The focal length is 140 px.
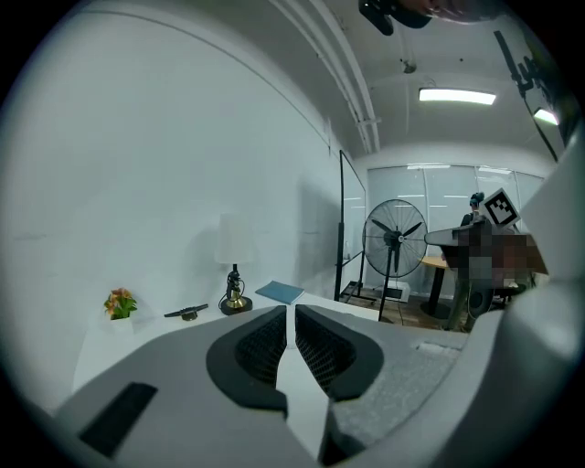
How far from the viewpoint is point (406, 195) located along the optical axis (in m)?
2.105

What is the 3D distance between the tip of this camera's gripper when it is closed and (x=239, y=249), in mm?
405

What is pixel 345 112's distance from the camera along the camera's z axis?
2.208 m

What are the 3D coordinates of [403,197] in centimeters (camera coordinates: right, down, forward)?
(209.8, -70.5, 214.0)

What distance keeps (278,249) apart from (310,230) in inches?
16.89

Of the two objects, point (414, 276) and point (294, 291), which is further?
point (414, 276)

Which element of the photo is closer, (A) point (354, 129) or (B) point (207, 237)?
(B) point (207, 237)

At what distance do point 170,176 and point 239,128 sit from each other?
44.8cm

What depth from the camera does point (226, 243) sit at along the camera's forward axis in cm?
45.2

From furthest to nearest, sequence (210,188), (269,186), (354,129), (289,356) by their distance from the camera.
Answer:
(354,129)
(269,186)
(210,188)
(289,356)

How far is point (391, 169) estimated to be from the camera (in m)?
2.235

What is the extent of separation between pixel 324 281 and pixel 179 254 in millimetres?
1440

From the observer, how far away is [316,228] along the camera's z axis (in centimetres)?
130.8

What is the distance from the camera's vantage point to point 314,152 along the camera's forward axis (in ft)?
4.161

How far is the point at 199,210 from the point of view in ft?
1.612

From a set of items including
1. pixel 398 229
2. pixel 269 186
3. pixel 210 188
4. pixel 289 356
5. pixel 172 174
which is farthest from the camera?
pixel 398 229

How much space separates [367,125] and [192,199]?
8.843 ft

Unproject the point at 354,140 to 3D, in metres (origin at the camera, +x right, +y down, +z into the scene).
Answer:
(1.405, -2.160, 2.612)

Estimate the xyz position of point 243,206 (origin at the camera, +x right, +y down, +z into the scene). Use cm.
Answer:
(-24.4, -14.6, 66.2)

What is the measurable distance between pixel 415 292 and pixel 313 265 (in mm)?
2315

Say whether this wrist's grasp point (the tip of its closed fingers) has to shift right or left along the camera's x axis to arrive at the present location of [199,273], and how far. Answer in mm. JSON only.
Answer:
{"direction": "left", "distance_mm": 388}

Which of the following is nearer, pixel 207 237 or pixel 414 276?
pixel 207 237

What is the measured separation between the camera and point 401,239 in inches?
45.82

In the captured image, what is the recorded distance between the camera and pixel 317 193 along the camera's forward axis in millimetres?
1309

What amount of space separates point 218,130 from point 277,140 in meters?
0.438

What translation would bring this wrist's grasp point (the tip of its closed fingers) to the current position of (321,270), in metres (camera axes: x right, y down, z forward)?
(0.299, 0.318, 1.310)

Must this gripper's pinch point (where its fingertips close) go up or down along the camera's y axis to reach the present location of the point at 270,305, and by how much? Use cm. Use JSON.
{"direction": "down", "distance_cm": 25.8}
